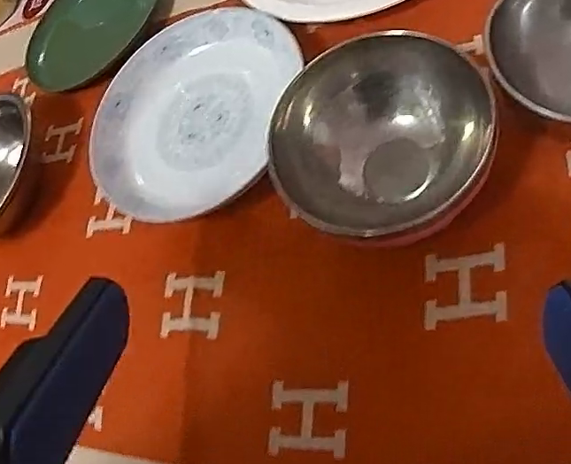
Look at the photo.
[INFO] farthest of point 106,452 and point 57,283: Point 57,283.
[INFO] point 417,81 distance from viewpoint: 28.9 centimeters.
[INFO] point 502,29 depth from viewpoint: 28.2 centimeters.
[INFO] point 431,451 vs point 2,215 farther: Point 2,215.
[INFO] point 559,111 z distance from camera: 27.4 centimeters.
[INFO] estimated 3D distance, point 417,81 to point 431,451: 20.8 centimeters.
[INFO] est. distance point 106,452 to point 57,283: 14.3 centimeters.
